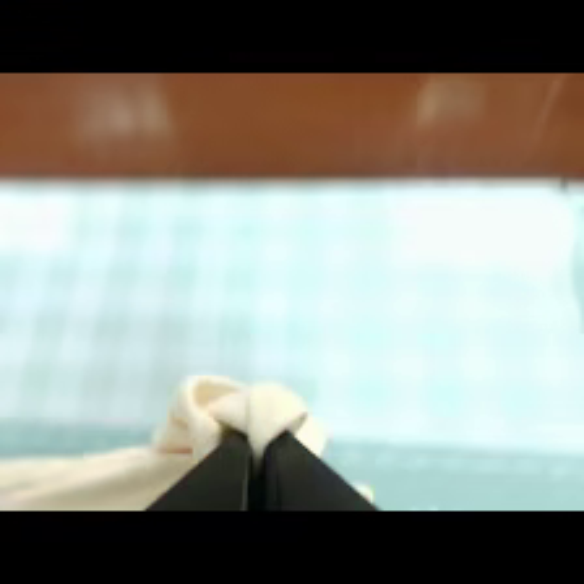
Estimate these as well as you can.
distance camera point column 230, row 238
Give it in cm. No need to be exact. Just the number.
77
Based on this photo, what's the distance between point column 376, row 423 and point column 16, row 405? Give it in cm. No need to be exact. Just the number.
41
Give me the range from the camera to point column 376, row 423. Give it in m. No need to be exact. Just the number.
0.64
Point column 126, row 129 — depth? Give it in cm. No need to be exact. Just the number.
78
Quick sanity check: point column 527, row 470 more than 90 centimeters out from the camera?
no
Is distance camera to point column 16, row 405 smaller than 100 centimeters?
yes
